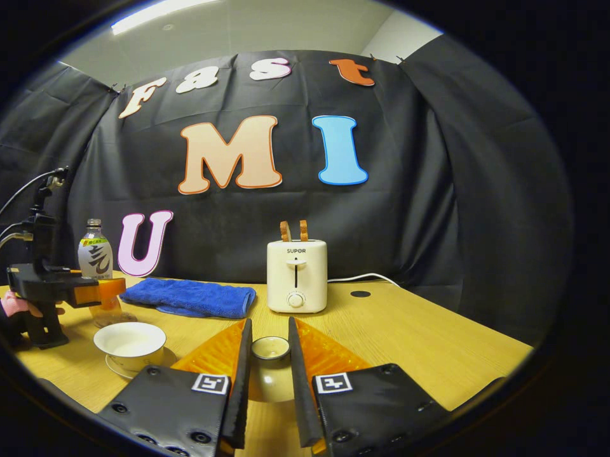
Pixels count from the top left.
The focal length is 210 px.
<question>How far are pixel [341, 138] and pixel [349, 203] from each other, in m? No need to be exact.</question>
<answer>It comes to 0.27 m.</answer>
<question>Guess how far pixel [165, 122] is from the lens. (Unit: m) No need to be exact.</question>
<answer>0.66 m.</answer>
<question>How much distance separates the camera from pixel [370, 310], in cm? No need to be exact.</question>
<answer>Depth: 43 cm.</answer>
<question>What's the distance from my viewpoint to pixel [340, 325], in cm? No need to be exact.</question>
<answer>35 cm, roughly.</answer>
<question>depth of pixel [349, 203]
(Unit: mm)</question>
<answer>I'd say 682 mm.</answer>
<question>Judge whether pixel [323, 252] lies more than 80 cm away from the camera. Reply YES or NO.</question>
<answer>NO</answer>
